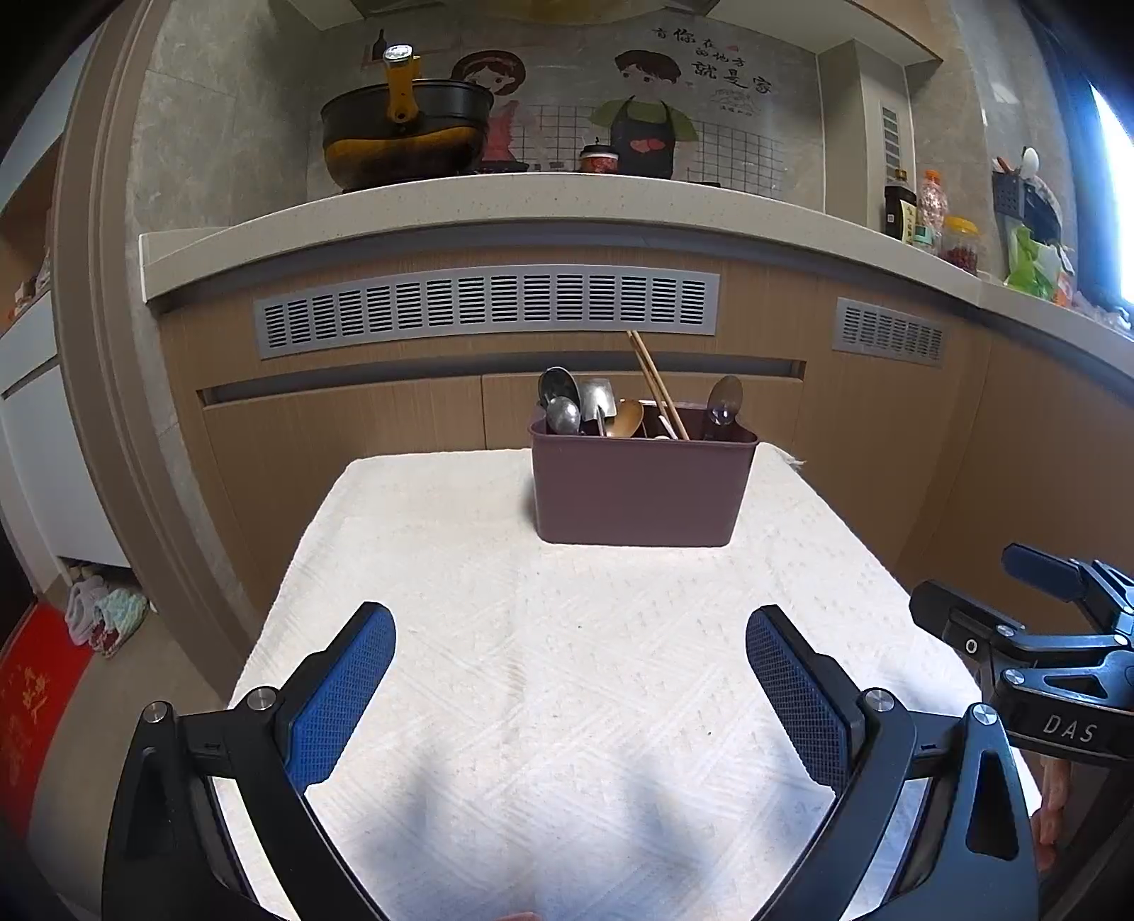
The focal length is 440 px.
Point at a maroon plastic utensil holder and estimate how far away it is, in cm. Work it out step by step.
Location: (600, 490)
Edges: (534, 475), (748, 475)
Size in pixels = 748 − 534 = 214 px
Physical size ≈ 17.6 cm
Distance = focal length × physical size / size in pixels = 440 × 17.6 / 214 = 36.2 cm
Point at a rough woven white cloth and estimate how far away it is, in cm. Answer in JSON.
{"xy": [568, 739], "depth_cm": 21.6}
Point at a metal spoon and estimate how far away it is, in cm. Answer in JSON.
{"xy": [565, 417], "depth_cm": 37.3}
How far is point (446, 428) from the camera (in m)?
0.530
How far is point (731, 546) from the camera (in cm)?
37.3
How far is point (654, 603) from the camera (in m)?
0.314
